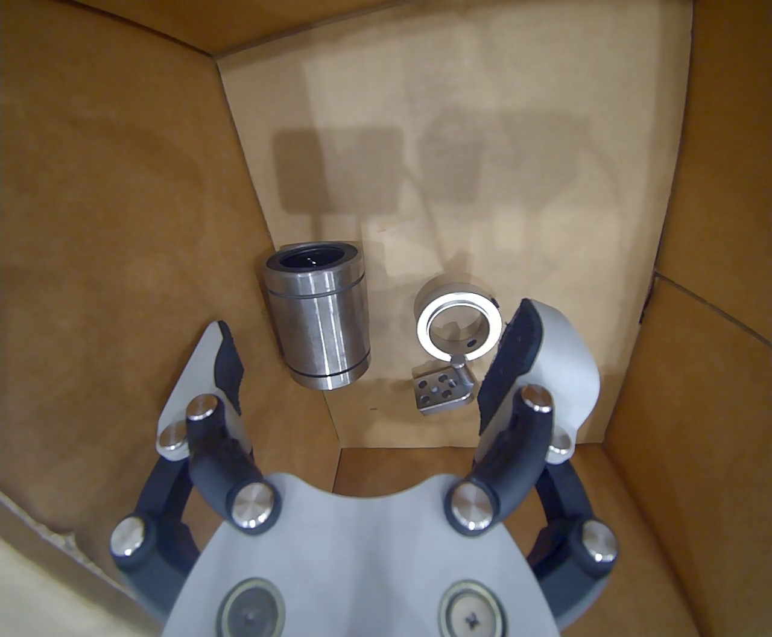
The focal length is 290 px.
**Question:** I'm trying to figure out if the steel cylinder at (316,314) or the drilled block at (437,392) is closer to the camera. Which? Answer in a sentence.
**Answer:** Of the two, the steel cylinder at (316,314) and the drilled block at (437,392), the one nearest the camera is the steel cylinder.

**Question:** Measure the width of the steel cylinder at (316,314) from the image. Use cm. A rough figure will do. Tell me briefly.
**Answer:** Width-wise, the steel cylinder at (316,314) comes in at 5 cm.

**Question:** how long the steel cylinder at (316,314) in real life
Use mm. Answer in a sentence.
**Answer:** Measured end to end, the steel cylinder at (316,314) is approximately 81 mm.

